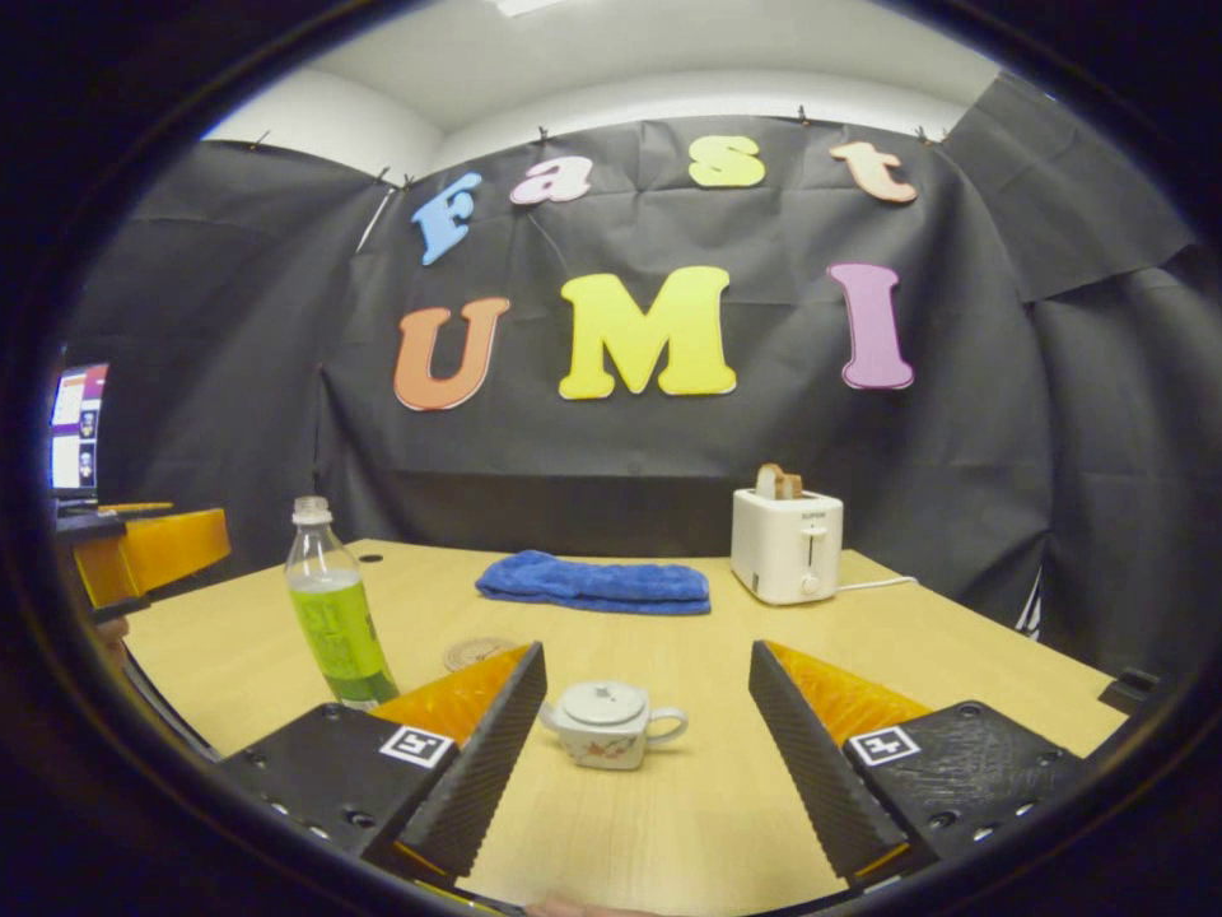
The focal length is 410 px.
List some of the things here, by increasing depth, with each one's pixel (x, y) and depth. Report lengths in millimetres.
- green plastic bottle: [325, 581]; 195 mm
- white teapot: [602, 725]; 198 mm
- round wooden coaster: [465, 653]; 365 mm
- white toaster: [786, 552]; 522 mm
- blue towel: [531, 576]; 588 mm
- purple letter: [876, 362]; 679 mm
- yellow letter: [684, 316]; 774 mm
- pink letter: [563, 178]; 828 mm
- orange letter: [414, 383]; 862 mm
- blue letter: [438, 218]; 889 mm

